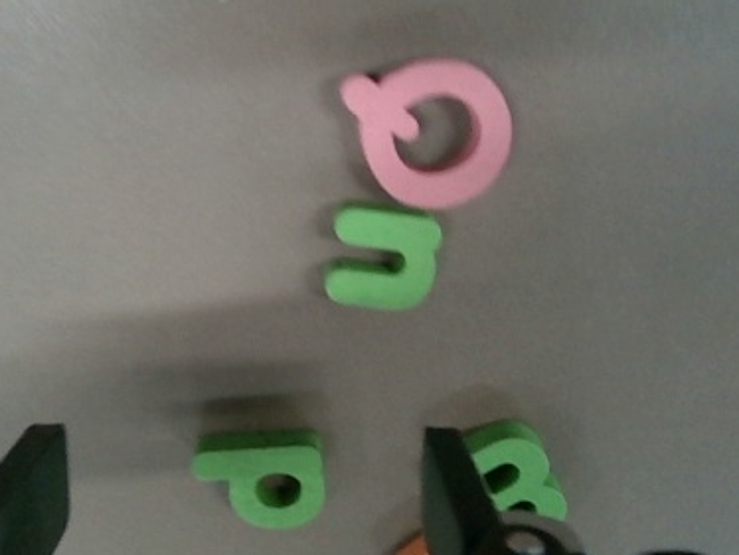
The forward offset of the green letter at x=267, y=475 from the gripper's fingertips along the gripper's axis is 31 millimeters.
